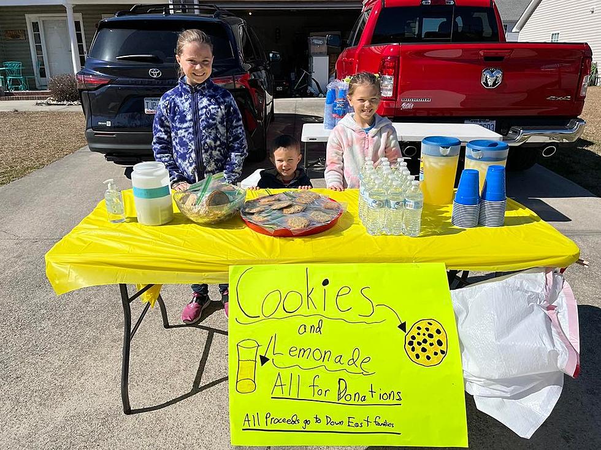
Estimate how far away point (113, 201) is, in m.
2.180
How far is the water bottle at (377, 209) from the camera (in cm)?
196.2
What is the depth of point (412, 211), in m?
1.917
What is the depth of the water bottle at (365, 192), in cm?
214.6
